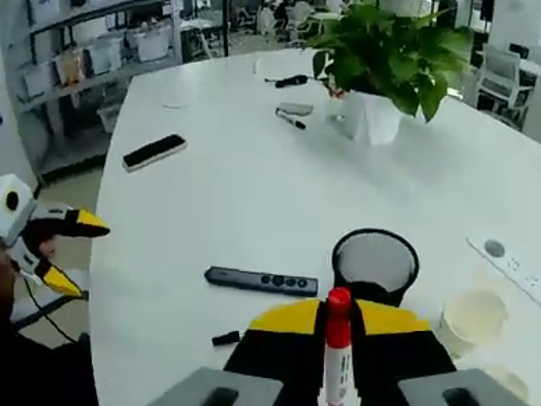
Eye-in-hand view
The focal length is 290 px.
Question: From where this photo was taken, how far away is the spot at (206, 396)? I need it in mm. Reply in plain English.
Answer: The camera is separated from the spot at (206, 396) by 53 millimetres.

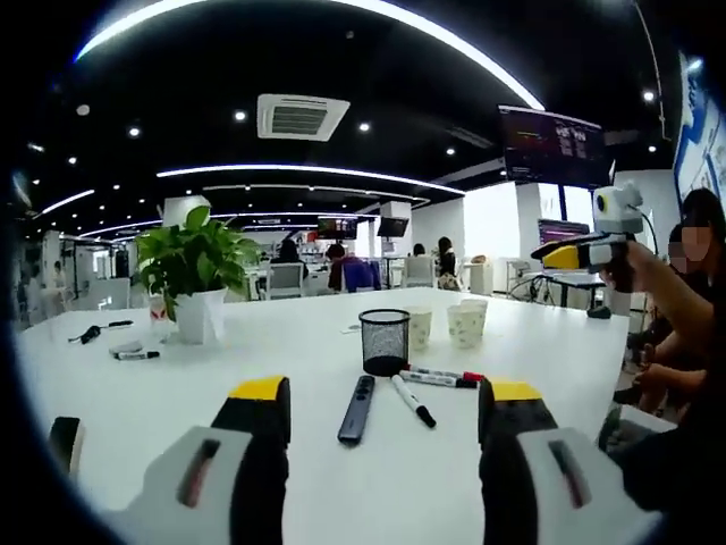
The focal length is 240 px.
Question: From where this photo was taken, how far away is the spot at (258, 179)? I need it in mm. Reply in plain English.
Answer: The camera is separated from the spot at (258, 179) by 3556 millimetres.

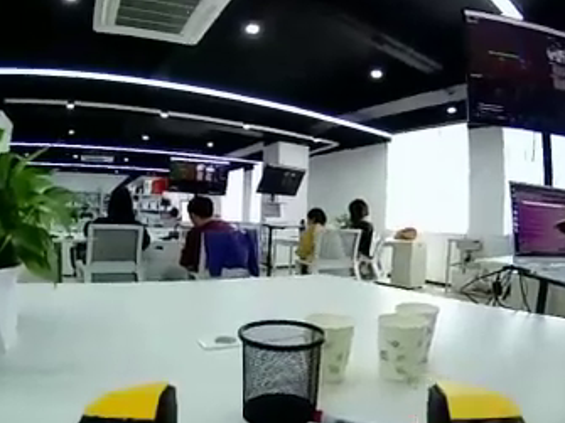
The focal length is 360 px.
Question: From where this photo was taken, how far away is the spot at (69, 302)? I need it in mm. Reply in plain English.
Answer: The camera is separated from the spot at (69, 302) by 745 millimetres.

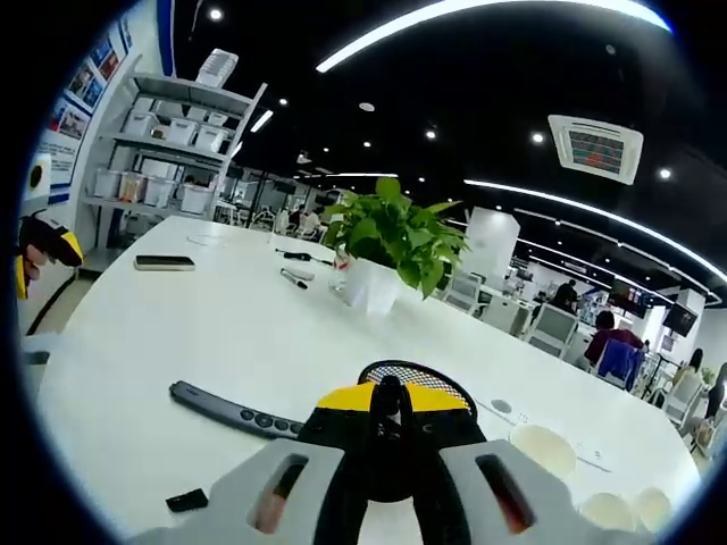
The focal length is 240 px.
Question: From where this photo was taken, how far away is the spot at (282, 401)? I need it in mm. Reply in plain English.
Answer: The camera is separated from the spot at (282, 401) by 214 millimetres.

